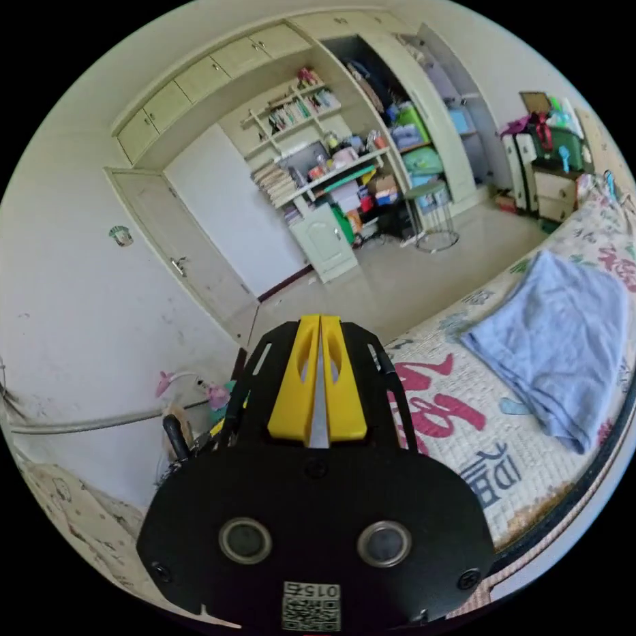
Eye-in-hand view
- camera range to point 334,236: 186.4 cm
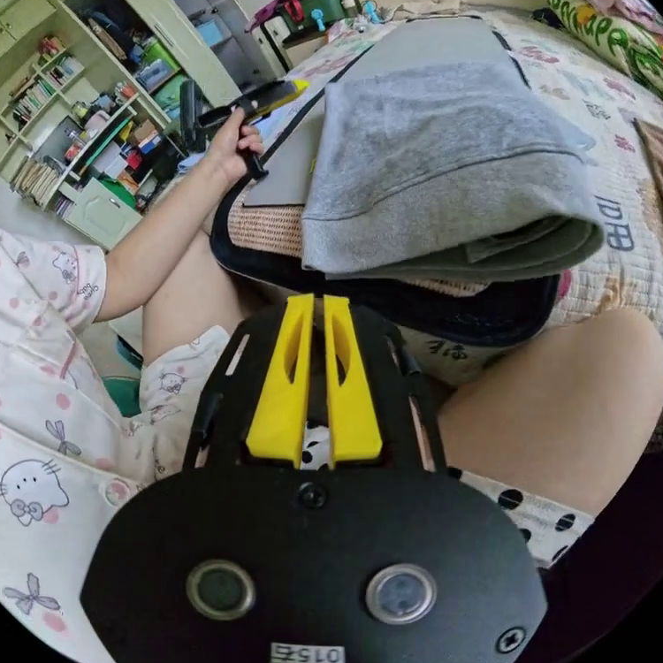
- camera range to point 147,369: 30.7 cm
